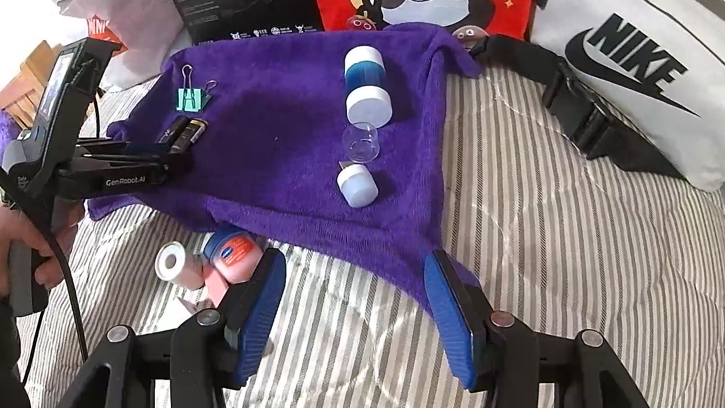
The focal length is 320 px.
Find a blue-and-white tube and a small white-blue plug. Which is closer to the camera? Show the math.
Blue-and-white tube: pixel (366, 85), depth ~ 24.6 cm
Small white-blue plug: pixel (358, 184), depth ~ 20.8 cm
Depths: 20.8 < 24.6
Closer to the camera: small white-blue plug
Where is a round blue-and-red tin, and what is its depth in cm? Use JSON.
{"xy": [231, 249], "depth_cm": 20.2}
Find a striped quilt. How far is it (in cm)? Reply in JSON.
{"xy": [556, 238], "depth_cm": 18.6}
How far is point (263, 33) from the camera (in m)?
0.370
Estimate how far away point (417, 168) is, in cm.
20.1
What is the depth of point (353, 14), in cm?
30.6
